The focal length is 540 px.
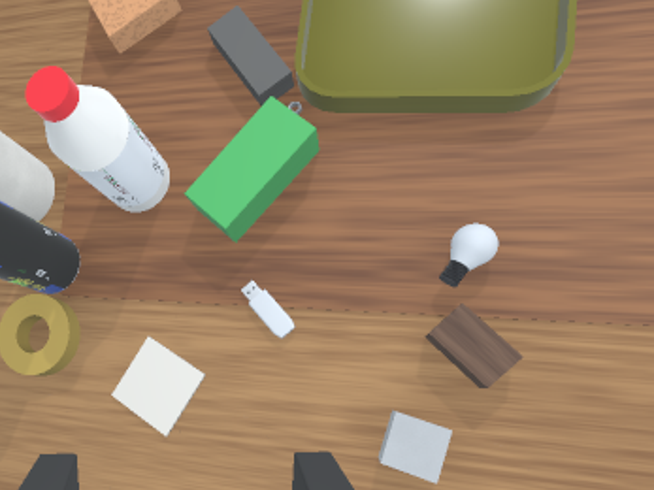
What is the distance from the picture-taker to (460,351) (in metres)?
0.379

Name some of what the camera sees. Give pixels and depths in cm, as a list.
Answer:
- USB stick (268,310): 40.8 cm
- bulb (468,251): 39.6 cm
- block (253,168): 40.4 cm
- bottle (98,140): 33.6 cm
- tile (159,385): 39.9 cm

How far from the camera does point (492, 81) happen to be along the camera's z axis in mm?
452

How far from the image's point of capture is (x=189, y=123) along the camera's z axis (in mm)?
460

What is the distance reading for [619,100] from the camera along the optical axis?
17.58 inches

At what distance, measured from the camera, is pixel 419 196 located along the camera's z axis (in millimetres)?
434

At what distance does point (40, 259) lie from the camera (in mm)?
368
